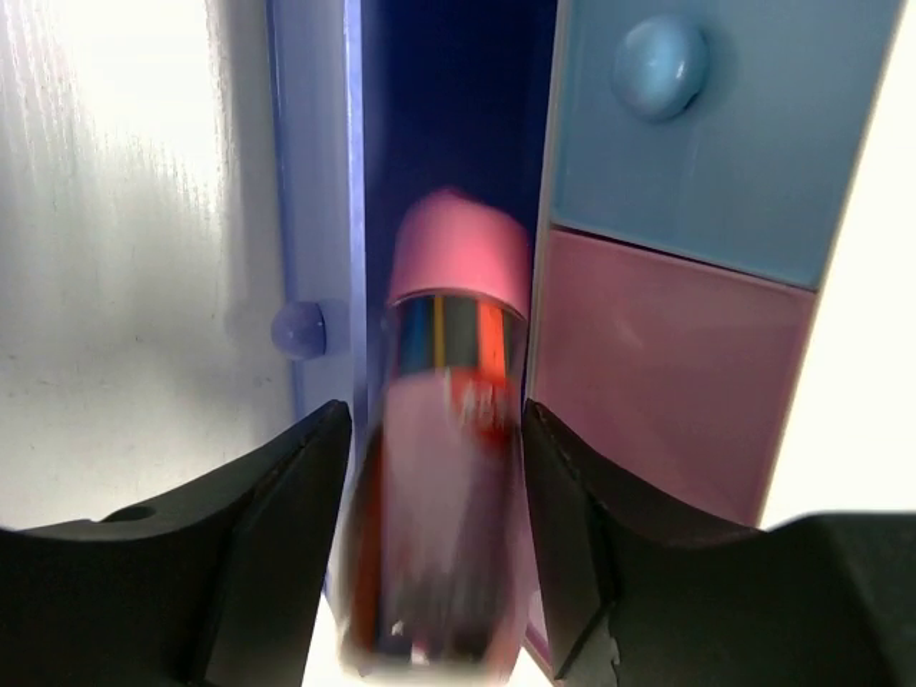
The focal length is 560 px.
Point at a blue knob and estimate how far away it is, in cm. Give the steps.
Position in the image: (663, 56)
Edges: (614, 68), (707, 68)
Size in pixels = 707 − 614 = 93 px
True size ≈ 1.8 cm
Distance from the camera = focal length × true size ÷ size in pixels = 560 × 1.8 ÷ 93 = 10.8 cm
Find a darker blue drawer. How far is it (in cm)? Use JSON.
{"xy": [736, 182], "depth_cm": 10.8}
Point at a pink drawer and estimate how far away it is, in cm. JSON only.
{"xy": [666, 357], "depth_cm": 13.1}
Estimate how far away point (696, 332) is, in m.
0.12
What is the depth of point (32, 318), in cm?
17.2
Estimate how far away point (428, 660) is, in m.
0.13
